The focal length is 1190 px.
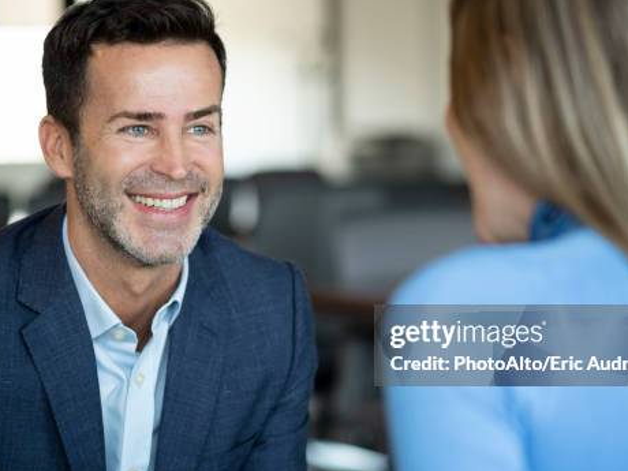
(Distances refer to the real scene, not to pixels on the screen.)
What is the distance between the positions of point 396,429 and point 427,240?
9.12 ft

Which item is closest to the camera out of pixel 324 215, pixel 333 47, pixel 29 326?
pixel 29 326

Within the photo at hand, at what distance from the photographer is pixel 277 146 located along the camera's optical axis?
8.30 metres

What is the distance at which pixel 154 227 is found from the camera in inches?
55.5

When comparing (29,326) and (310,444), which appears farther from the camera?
(310,444)

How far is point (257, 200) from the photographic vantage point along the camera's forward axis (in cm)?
410

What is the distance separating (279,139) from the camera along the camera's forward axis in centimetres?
829

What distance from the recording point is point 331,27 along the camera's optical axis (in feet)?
27.2

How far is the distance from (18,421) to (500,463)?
0.74 metres

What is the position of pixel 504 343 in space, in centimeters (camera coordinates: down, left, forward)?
(8, -15, 93)

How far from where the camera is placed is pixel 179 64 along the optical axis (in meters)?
1.36

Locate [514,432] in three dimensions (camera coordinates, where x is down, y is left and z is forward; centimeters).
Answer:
(14, -14, 84)

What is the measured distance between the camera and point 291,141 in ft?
27.3

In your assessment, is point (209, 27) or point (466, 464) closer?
point (466, 464)

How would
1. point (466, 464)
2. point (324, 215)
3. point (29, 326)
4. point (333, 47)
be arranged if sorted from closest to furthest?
1. point (466, 464)
2. point (29, 326)
3. point (324, 215)
4. point (333, 47)

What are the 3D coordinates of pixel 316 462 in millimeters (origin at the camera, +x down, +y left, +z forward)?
(788, -7, 4126)

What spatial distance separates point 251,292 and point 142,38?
378 mm

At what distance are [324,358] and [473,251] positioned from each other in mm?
3209

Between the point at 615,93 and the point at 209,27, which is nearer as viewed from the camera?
the point at 615,93

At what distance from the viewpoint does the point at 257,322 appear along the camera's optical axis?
1550 millimetres

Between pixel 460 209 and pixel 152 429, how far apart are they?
242 cm

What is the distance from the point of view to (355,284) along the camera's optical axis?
350 centimetres

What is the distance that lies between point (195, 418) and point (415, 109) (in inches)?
279
